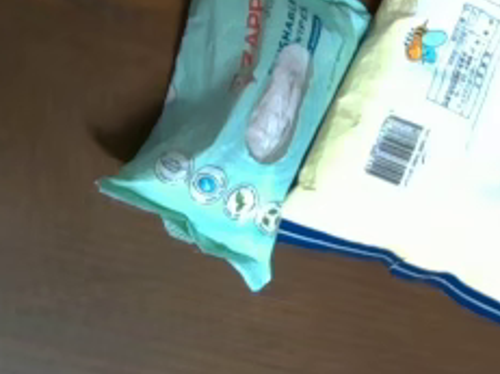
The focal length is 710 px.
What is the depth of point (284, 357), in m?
0.311
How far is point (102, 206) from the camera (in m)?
0.280
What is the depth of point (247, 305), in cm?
30.2
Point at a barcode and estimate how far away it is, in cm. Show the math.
Position in the image: (395, 145)
Edge pixels: (384, 180), (410, 121)
Span in pixels = √((410 - 384)² + (180 - 121)²) = 64 px
Real span ≈ 2.4 cm
Distance from the camera = focal length · real span / span in pixels = 710 · 2.4 / 64 = 26.6 cm
